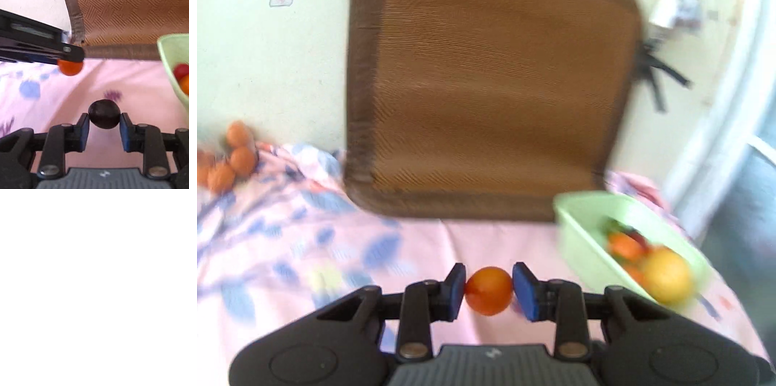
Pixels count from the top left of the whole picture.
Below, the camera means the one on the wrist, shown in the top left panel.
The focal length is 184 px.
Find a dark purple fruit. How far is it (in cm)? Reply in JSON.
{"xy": [104, 113], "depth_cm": 13.8}
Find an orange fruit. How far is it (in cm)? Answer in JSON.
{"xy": [70, 68], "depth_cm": 18.4}
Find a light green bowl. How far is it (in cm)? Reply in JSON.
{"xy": [186, 49], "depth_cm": 25.4}
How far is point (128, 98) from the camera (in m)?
0.225
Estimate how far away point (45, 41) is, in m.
0.123
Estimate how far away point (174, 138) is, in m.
0.085
